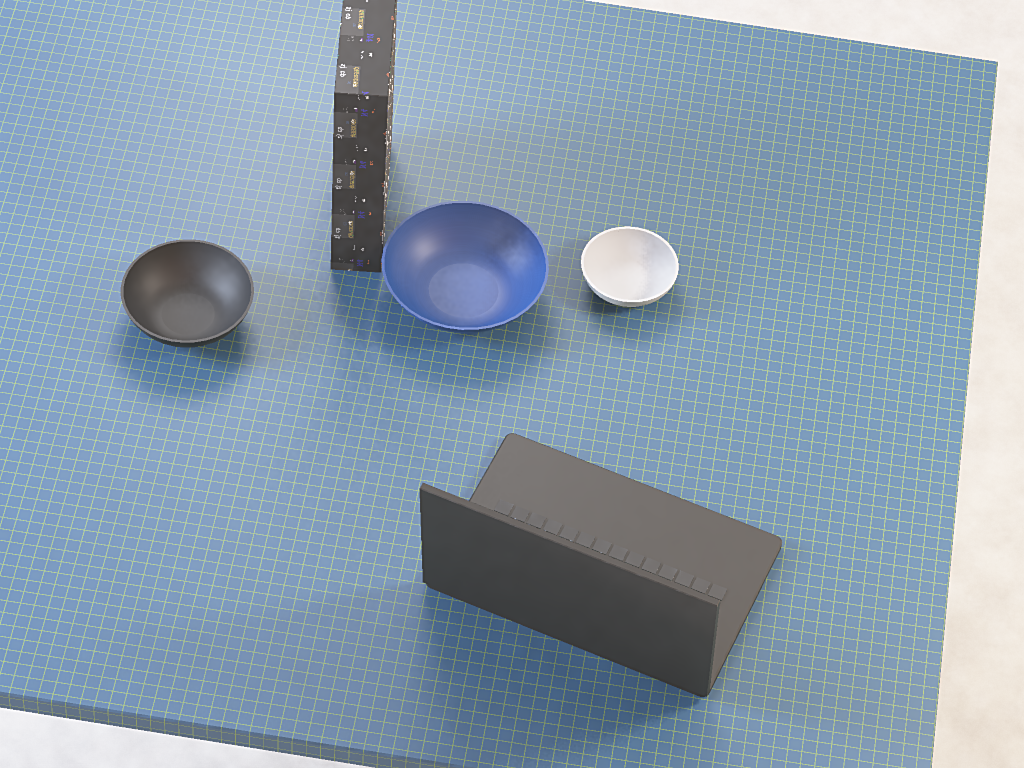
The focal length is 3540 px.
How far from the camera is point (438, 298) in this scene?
396.2 cm

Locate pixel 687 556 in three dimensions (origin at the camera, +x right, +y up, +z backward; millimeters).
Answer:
(186, -183, -3755)

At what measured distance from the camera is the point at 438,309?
12.966 feet

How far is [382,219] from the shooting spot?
153.97 inches

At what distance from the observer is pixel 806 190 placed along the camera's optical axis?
13.432 feet

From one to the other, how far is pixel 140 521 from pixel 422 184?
567 mm

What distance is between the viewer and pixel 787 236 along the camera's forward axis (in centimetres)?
405.0

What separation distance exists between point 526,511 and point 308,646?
28.4 cm

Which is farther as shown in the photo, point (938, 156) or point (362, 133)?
point (938, 156)

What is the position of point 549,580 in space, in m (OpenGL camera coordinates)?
(0.038, -0.199, -3.592)

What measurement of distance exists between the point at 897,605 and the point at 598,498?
0.34 meters

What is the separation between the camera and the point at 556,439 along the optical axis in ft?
12.65

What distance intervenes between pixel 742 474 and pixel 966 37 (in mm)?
1476

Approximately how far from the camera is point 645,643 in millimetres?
3614

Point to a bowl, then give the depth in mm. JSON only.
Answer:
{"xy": [465, 266], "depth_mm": 3992}

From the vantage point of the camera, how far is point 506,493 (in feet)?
12.44

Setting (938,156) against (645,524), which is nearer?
(645,524)

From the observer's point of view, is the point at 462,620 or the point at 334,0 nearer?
the point at 462,620
